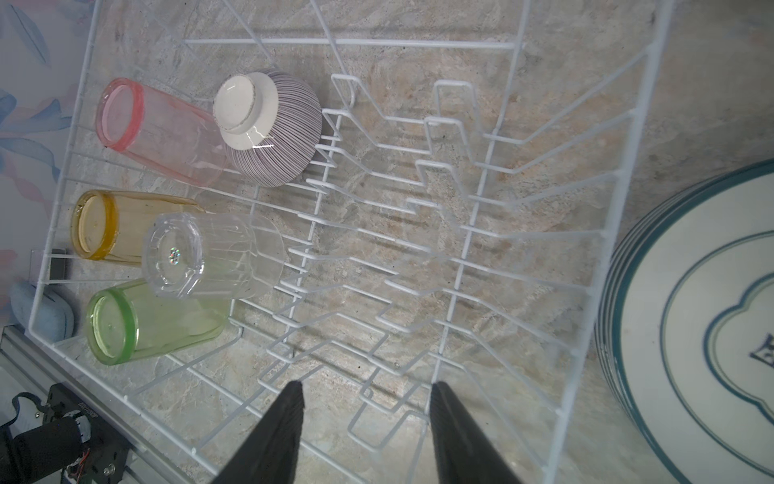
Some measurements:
Check the wrist cam and decide if the hand goes up or down to aim at the pink translucent tumbler. Answer in a sentence. Answer: Shift up.
Give the two-axis move, ignoring depth, that centers the gripper on the dish rack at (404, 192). Answer in a sentence. Answer: Move 4.0 cm to the right and 0.7 cm up to align with the dish rack.
Approach-axis distance from fingertips to the pink translucent tumbler, please. Tell me briefly. Answer: 20.8 cm in the pointing direction.
Would the gripper have to move left or right to meet the pink translucent tumbler? Answer in a sentence. Answer: I'm going with left.
For this image, determine the depth of the dish rack. Answer in a sentence. Answer: It's 26.8 cm away.
